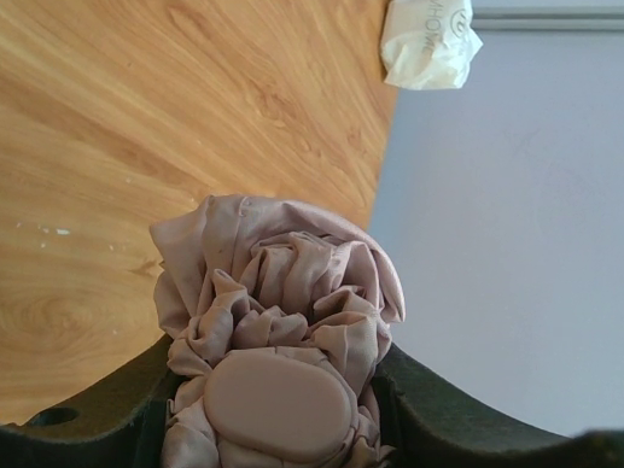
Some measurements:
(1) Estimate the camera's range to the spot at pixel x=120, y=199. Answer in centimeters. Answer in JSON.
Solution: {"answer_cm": 29.6}
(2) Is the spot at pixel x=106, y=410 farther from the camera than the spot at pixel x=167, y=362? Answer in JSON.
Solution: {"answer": false}
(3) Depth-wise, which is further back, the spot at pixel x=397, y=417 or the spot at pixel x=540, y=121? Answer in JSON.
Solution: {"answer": "spot at pixel x=540, y=121"}
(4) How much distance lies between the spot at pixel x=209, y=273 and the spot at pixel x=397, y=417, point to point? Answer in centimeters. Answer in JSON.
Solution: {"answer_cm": 5.4}
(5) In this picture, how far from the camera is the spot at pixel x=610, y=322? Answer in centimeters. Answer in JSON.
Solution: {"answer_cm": 72.8}
